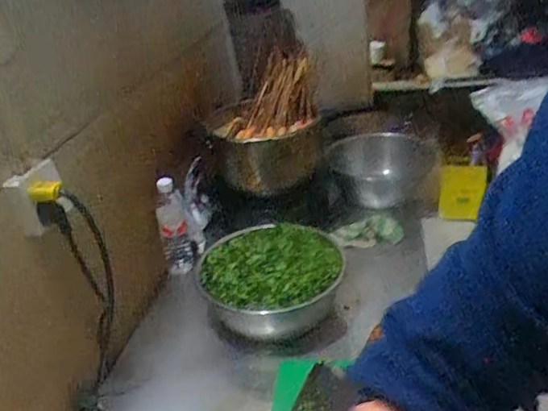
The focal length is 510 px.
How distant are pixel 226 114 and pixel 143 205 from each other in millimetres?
299

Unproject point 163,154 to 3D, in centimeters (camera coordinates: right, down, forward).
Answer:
(-23.8, -11.0, 109.6)

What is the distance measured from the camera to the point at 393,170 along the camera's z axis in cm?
140.4

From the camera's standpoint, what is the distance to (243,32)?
107.8 centimetres

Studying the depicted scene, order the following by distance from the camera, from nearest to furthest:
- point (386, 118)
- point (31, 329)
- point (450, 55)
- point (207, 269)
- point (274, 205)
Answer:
1. point (31, 329)
2. point (207, 269)
3. point (274, 205)
4. point (386, 118)
5. point (450, 55)

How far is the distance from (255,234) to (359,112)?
24.57 inches

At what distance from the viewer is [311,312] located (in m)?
1.01

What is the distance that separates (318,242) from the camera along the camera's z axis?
43.72 inches

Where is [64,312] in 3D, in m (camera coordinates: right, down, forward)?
(-0.377, 0.192, 0.914)

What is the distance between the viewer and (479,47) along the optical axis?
234.0 cm

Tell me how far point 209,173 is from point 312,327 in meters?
0.47

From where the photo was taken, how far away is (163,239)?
3.919 ft

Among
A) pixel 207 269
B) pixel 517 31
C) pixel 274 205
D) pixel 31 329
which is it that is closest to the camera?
pixel 31 329

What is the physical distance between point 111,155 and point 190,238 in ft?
1.31

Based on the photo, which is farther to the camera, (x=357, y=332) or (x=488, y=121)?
(x=488, y=121)

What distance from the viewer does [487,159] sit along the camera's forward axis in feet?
8.28

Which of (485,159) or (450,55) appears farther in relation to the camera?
(485,159)

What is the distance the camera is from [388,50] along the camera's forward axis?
1727 mm

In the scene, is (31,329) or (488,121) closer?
(31,329)

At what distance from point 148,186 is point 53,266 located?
306mm

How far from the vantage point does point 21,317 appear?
0.87 m

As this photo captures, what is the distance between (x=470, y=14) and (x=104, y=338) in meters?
2.13

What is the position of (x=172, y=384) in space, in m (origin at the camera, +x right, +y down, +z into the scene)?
(-0.179, 0.316, 0.903)
